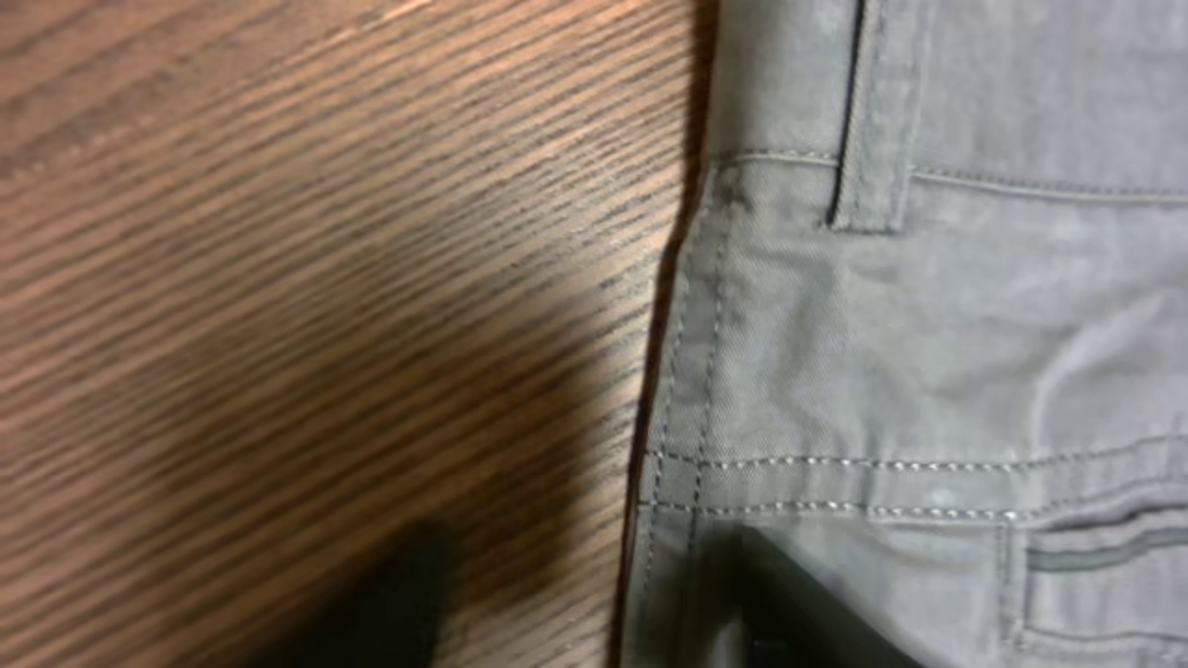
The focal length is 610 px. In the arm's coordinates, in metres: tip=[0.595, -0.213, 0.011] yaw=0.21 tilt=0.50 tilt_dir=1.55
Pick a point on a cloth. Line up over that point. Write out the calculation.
Cloth: at (921, 398)
Where the gripper would land: (582, 527)
Offset right in the picture ≈ 0.055 m
Offset up in the picture ≈ 0.024 m
Picture right, in the arm's axes = (cos(yaw), sin(yaw)) = (cos(0.21), sin(0.21)) = (0.978, 0.208)
Picture up, in the arm's axes = (-sin(yaw), cos(yaw)) = (-0.208, 0.978)
Move = offset right · picture right + offset up · picture up = 0.055 · (0.978, 0.208) + 0.024 · (-0.208, 0.978) = (0.049, 0.035) m
Target = tip + move = (0.595, -0.213) + (0.049, 0.035) = (0.644, -0.178) m
Distance to move = √(0.049² + 0.035²) = 0.060 m
Lined up to begin with (within 0.02 m)? 0.060 ≥ 0.02, so no
